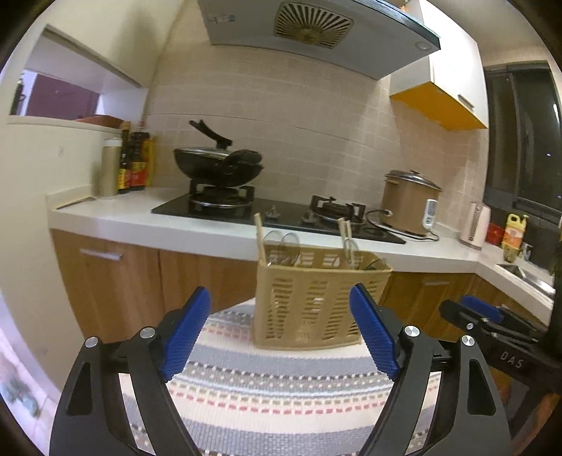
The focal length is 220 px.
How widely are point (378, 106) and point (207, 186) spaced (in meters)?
0.964

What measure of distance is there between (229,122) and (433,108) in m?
1.098

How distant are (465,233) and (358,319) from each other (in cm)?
121.8

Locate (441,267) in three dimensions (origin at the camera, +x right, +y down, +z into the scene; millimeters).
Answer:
(503, 108, 535)

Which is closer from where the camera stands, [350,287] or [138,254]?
[350,287]

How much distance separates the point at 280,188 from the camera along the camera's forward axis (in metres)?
1.006

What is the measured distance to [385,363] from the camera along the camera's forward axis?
66 mm

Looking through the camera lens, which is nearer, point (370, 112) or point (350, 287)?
point (350, 287)

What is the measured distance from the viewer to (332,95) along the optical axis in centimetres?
89.5

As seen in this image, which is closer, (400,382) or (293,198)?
(400,382)

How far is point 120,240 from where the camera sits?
39.3 centimetres

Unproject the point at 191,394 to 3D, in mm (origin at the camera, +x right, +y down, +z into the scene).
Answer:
(-108, 197, 191)

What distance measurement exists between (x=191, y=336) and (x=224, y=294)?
41.3 centimetres

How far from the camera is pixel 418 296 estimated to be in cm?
57.8

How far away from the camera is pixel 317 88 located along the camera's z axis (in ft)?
2.876

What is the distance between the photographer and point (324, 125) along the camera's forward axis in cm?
94.0

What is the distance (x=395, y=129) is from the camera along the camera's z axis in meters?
0.981
